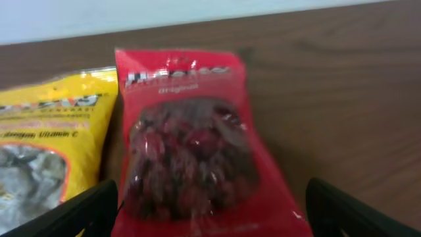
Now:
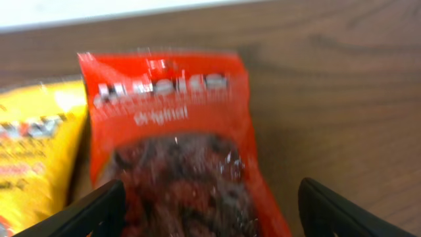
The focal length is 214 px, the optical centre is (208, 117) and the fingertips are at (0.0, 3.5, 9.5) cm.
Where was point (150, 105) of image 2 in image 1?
[168, 83]
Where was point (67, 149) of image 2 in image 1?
[104, 114]
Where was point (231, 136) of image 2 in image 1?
[232, 102]
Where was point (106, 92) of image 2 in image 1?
[134, 75]
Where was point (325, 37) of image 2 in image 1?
[308, 42]
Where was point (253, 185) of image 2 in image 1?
[250, 135]
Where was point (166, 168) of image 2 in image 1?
[182, 122]
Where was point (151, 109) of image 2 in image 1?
[169, 85]
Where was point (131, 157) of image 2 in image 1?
[155, 115]
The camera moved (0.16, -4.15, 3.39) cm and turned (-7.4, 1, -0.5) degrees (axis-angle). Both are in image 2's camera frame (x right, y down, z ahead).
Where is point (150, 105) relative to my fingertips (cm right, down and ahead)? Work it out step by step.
Match in image 1: (168, 83)
Lens distortion: small
Corrected for the turn = (168, 83) rotated by (7.4, -1, 0.5) degrees = (163, 53)
Disparity in y = 53 - 105 = -52 px
Pixels from centre = 53 - 117 = -64 px
Depth = (focal length * move down - pixels from centre * move ahead) / disparity = (214 * (-4.15) - (-64) * 3.39) / (-52) = (-888.1 - (-216.96)) / (-52) = -671.14 / (-52) = 12.9 cm
Right of the camera = (x - centre x) * depth / focal length = (150 - 208) * 12.9 / 214 = -3.5 cm
Down from the camera = (y - centre y) * depth / focal length = (105 - 117) * 12.9 / 214 = -0.7 cm
From the fingertips = (right, down, depth) - fingertips = (-3.5, -0.7, 12.9) - (0.0, 3.5, 9.5) = (-3.5, -4.2, 3.4) cm
If I closed now, would that point be between the fingertips? no
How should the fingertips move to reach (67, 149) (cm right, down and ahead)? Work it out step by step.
Match in image 1: (104, 114)
Lens distortion: small
Corrected for the turn = (104, 114) rotated by (7.4, -1, 0.5) degrees = (98, 85)
Disparity in y = 85 - 149 = -64 px
Pixels from centre = 85 - 117 = -32 px
Depth = (focal length * move down - pixels from centre * move ahead) / disparity = (214 * (-4.15) - (-32) * 3.39) / (-64) = (-888.1 - (-108.48)) / (-64) = -779.62 / (-64) = 12.2 cm
Right of the camera = (x - centre x) * depth / focal length = (67 - 208) * 12.2 / 214 = -8.0 cm
Down from the camera = (y - centre y) * depth / focal length = (149 - 117) * 12.2 / 214 = 1.8 cm
From the fingertips = (right, down, depth) - fingertips = (-8.0, 1.8, 12.2) - (0.0, 3.5, 9.5) = (-8.0, -1.7, 2.7) cm
If I closed now, would that point be between the fingertips? no
